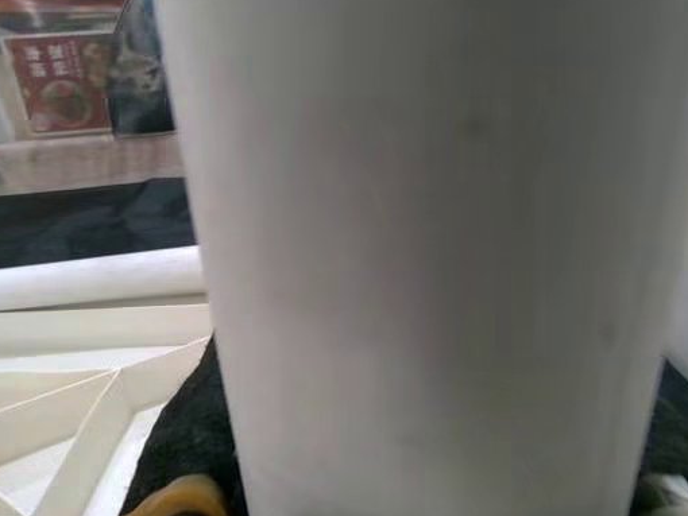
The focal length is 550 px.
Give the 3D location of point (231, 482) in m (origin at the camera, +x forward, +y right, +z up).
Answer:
(0.065, -0.013, -0.027)

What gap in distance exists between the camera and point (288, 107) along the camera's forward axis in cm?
4.5

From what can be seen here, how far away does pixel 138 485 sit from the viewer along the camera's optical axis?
0.065 meters

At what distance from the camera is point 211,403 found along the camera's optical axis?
0.229 ft

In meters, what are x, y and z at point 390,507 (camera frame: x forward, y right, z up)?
(0.058, 0.005, -0.026)

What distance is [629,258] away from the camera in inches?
1.88

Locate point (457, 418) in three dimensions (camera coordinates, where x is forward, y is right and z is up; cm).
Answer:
(5.3, 1.1, -1.5)

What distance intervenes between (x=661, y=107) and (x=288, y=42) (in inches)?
1.18

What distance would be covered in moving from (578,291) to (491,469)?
0.021m

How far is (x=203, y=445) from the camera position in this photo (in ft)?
0.216

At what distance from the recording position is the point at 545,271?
47 mm

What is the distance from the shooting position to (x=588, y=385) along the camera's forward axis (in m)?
0.053

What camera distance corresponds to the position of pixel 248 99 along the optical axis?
0.046 meters

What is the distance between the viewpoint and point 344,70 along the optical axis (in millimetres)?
42

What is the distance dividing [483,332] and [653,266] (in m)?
0.017

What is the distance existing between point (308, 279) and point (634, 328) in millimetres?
31
